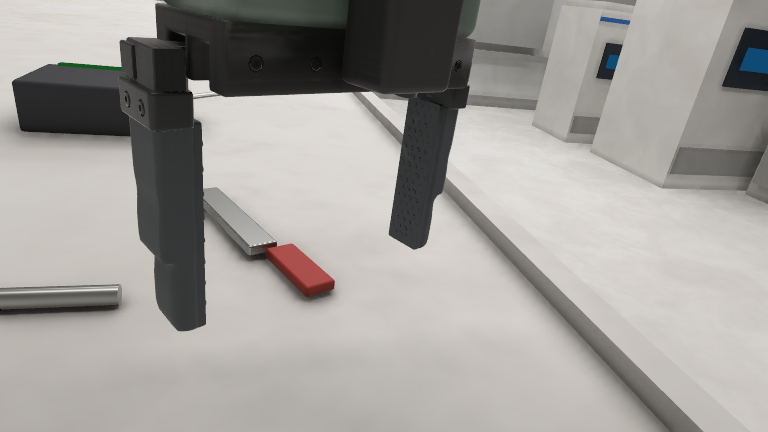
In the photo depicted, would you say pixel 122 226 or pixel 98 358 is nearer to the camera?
pixel 98 358

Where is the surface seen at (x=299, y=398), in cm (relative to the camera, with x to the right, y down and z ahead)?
(-4.1, 8.8, 23.7)

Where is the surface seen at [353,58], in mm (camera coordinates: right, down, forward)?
(-9, -49, 152)

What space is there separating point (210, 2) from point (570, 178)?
3.687 m

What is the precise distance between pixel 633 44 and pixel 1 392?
14.615ft

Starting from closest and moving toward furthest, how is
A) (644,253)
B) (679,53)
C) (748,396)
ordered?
1. (748,396)
2. (644,253)
3. (679,53)

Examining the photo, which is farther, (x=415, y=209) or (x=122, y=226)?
(x=122, y=226)

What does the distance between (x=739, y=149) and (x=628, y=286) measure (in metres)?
2.272

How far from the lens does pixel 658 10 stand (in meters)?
3.630

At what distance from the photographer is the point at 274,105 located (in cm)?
78.1

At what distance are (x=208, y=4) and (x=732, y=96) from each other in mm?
4163

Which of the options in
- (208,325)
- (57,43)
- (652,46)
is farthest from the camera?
(652,46)

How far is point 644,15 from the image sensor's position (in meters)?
3.756

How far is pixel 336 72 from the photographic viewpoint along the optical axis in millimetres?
158

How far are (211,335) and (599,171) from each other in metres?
3.970

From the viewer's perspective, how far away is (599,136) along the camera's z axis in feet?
13.845

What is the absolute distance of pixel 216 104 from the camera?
2.426ft

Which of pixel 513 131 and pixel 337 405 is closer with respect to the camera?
pixel 337 405

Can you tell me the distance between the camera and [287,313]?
0.971 feet

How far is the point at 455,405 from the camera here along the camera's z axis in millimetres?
245

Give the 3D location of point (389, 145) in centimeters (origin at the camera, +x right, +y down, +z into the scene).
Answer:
(0.7, -9.4, 65.5)

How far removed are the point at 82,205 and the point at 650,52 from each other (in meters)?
4.183

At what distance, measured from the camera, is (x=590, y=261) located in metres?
2.347
